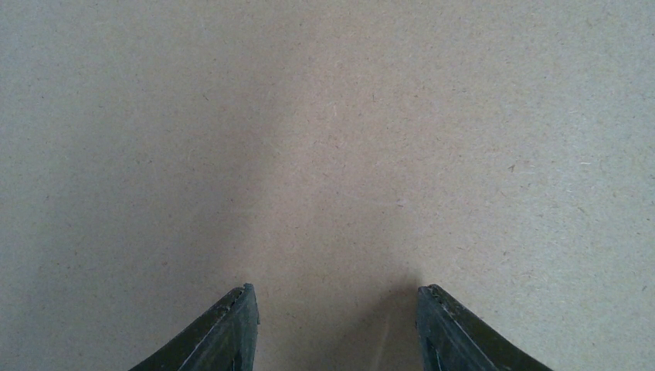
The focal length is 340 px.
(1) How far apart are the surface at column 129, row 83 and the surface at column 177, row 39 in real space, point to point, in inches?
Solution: 0.9 in
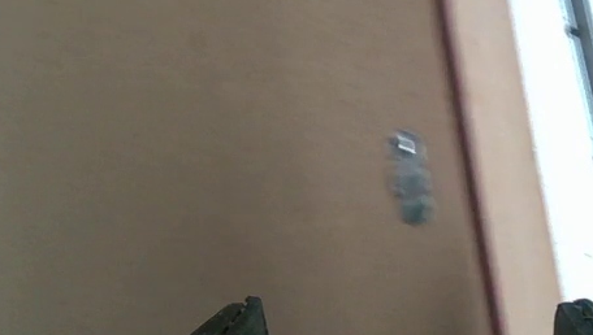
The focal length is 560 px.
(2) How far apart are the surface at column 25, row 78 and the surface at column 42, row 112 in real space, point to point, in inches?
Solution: 0.4 in
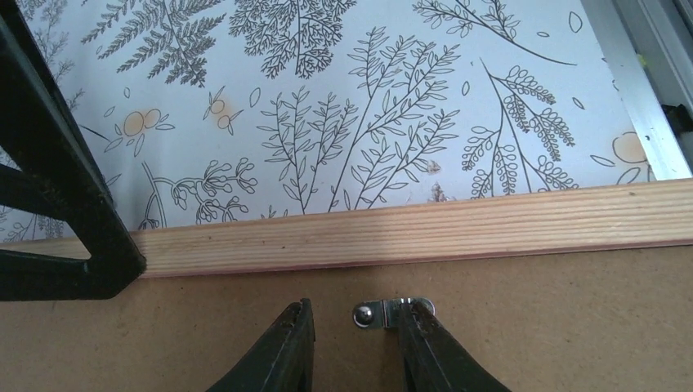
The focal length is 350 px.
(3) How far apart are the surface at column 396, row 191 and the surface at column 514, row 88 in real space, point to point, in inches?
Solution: 2.2 in
